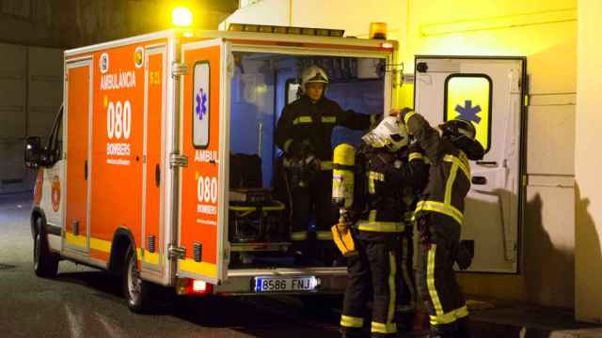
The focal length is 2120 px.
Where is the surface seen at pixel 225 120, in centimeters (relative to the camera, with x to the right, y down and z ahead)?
(-60, -38, 1678)

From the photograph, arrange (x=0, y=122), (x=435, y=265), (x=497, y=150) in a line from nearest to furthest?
1. (x=435, y=265)
2. (x=497, y=150)
3. (x=0, y=122)

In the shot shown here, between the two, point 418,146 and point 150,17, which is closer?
point 418,146

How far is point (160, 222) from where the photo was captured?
18469 mm

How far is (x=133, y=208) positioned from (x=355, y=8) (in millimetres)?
5386

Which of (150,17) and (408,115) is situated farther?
(150,17)

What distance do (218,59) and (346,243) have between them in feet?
6.05

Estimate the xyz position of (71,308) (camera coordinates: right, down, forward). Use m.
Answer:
(-2.18, 1.33, 20.14)

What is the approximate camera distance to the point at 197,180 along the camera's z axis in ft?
57.9

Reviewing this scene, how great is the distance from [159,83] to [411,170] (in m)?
3.31

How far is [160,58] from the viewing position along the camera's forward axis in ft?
60.3

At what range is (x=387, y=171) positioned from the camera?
627 inches

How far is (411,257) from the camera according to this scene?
16.7 m

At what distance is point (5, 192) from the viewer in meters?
55.1

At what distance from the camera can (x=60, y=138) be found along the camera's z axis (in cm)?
2417

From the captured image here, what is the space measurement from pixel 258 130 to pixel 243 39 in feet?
17.6

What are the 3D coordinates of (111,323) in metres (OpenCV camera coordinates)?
(-1.67, 1.36, 18.64)

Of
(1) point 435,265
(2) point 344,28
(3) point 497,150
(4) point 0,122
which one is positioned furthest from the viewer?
(4) point 0,122

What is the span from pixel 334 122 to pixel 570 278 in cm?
265

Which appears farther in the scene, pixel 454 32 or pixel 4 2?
pixel 4 2

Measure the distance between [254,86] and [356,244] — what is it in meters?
6.80

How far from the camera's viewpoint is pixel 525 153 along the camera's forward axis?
2005cm

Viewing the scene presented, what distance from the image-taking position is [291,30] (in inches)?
715
